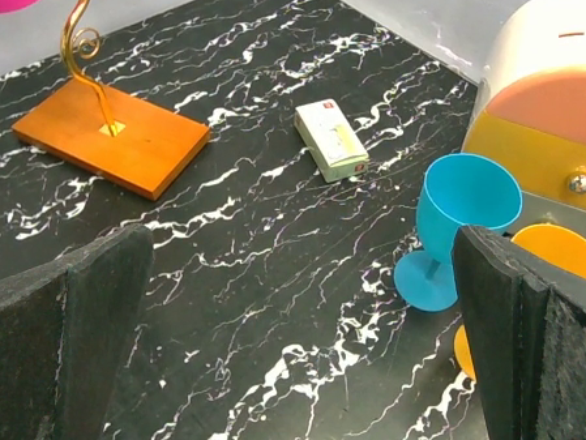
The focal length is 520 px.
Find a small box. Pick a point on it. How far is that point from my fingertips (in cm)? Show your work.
Where the fingertips would meet: at (301, 233), depth: about 14.9 cm
Small box: at (338, 154), depth: about 62.4 cm
Forward = object depth - fingertip depth = 62.4 - 14.9 = 47.5 cm
Right of the fingertips: about 1.9 cm
Down from the fingertips: about -4.2 cm
Distance = sqrt(forward^2 + right^2 + down^2) = sqrt(47.5^2 + 1.9^2 + (-4.2)^2) = 47.7 cm
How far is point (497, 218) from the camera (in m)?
0.46
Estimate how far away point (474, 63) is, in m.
0.82
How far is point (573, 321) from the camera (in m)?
0.08
